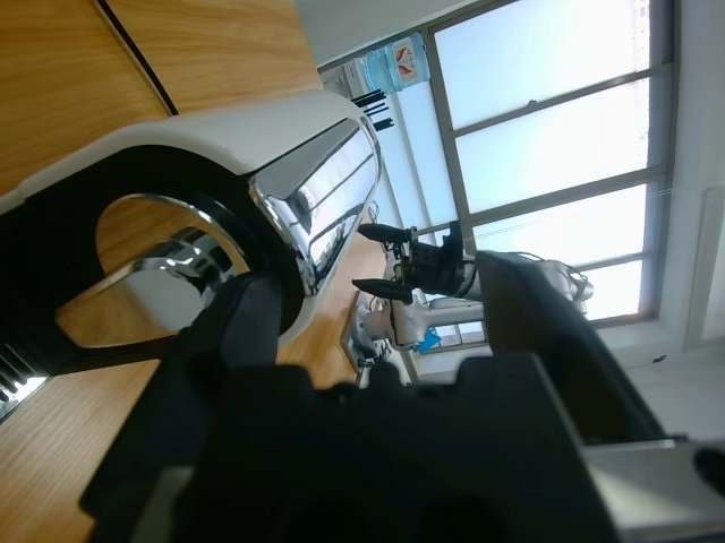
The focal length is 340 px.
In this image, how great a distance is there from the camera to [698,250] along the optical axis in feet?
8.108

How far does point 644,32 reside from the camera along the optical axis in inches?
84.38

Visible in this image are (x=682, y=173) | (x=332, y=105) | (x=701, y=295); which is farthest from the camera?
(x=701, y=295)

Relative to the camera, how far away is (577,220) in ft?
9.302

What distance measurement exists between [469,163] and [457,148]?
157mm

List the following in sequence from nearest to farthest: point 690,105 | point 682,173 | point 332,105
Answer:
point 332,105 → point 690,105 → point 682,173

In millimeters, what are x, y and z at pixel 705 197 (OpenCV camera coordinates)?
(2333, -668, 2279)

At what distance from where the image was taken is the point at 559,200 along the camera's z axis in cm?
277.7

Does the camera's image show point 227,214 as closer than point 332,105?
Yes

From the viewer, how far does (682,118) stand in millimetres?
2260

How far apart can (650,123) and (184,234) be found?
3.334 meters

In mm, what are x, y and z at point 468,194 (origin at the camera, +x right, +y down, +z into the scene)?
(834, -844, 2856)

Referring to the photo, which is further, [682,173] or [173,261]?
[682,173]

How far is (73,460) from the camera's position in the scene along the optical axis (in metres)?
0.218

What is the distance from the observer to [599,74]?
2.307 meters

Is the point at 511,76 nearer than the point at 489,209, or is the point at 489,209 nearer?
the point at 511,76

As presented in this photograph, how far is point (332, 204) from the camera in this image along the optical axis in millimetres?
173

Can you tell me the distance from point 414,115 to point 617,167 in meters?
1.631

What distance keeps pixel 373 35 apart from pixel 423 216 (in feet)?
4.487

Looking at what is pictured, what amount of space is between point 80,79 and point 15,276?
20.7 centimetres

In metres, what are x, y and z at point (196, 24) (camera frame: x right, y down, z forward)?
(-0.220, -0.340, 0.418)

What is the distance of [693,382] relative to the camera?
9.111 feet

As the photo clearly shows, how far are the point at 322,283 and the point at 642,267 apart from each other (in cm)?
370.8
